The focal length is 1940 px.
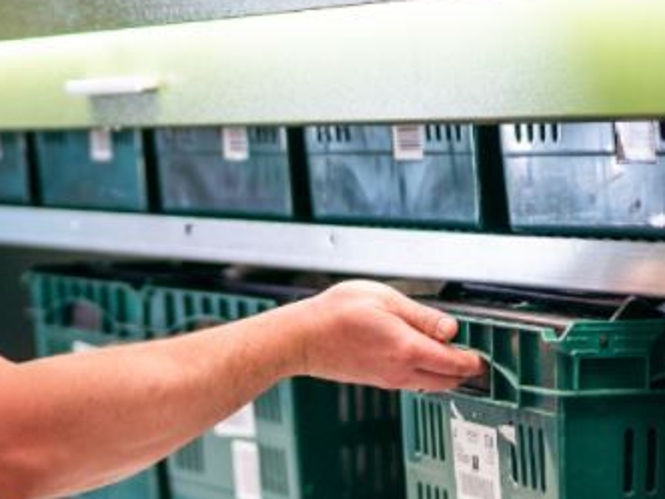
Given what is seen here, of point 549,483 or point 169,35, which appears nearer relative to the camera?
point 549,483

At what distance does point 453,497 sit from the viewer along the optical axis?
2.23 m

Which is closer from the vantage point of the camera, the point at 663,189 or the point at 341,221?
the point at 663,189

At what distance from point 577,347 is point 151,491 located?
109cm

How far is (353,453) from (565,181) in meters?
0.70

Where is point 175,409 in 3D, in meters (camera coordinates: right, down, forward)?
(-0.15, 0.15, 1.83)

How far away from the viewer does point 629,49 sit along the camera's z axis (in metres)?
1.77

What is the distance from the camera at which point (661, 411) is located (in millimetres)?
2022

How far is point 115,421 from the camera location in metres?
1.78

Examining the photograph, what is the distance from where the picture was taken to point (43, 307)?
3.18 meters

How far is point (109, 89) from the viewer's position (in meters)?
2.55

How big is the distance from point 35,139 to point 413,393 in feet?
3.59

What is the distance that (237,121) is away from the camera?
7.79ft

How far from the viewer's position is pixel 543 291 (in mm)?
2295

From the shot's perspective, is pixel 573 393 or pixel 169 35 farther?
pixel 169 35

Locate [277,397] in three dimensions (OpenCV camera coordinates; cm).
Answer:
(-7, 20, 257)

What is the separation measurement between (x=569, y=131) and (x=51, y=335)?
53.2 inches

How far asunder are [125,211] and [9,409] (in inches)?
48.2

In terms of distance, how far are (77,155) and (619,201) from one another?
1.26 metres

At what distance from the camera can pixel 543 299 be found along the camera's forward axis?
222 cm

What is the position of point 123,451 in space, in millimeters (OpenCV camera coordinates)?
(-197, 190, 1809)
